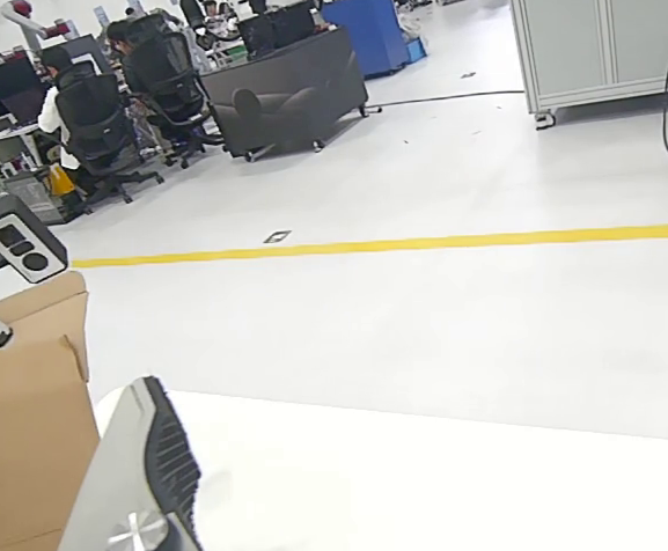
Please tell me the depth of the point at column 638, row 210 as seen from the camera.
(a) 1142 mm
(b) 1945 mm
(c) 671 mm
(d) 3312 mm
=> b
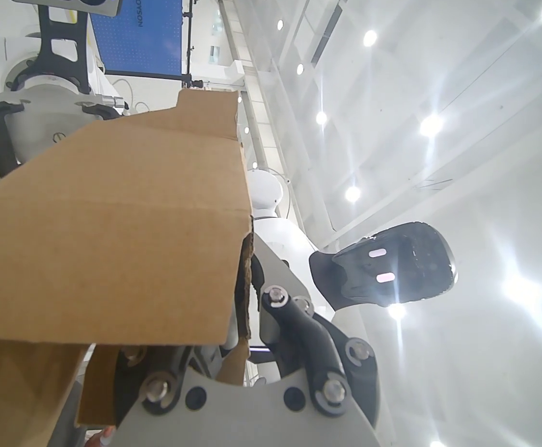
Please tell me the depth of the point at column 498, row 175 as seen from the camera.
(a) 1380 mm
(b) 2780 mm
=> b
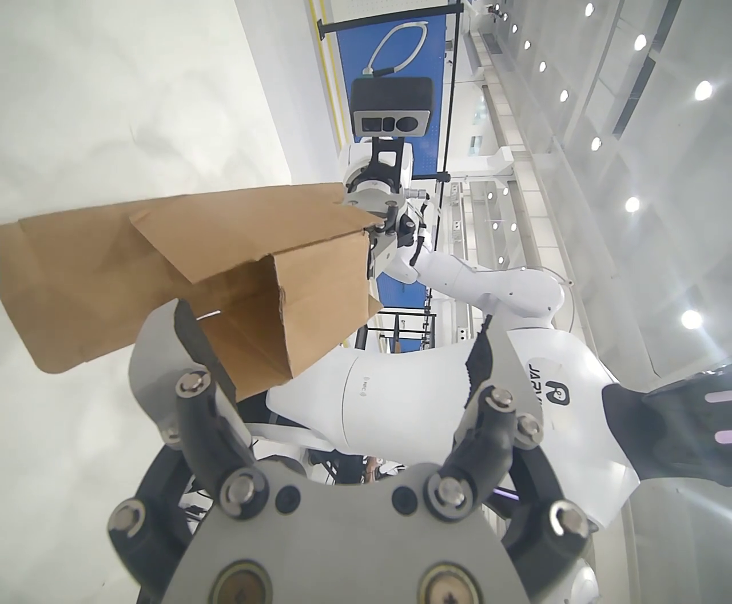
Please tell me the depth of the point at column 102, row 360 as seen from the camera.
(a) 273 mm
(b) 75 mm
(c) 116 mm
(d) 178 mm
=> a
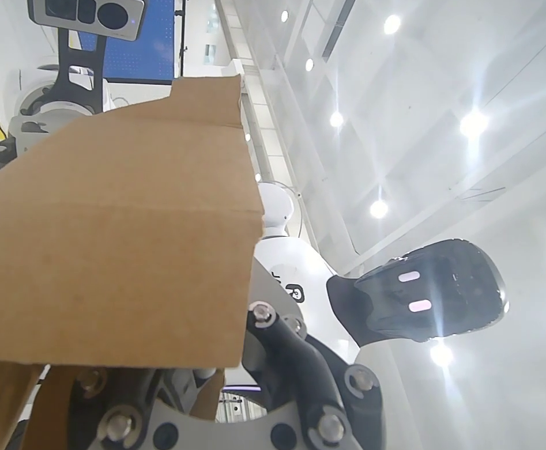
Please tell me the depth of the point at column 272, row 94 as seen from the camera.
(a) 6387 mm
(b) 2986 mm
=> a
